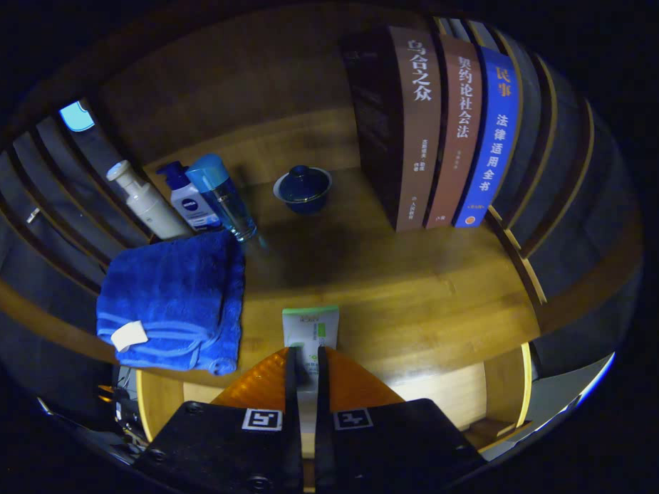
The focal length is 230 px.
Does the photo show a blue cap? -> Yes
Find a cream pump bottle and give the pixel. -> column 147, row 202
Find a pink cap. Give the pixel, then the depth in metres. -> The camera can't see the pink cap from here.
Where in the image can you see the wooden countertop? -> column 432, row 287
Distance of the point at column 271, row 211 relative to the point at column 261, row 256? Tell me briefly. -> About 0.088 metres.
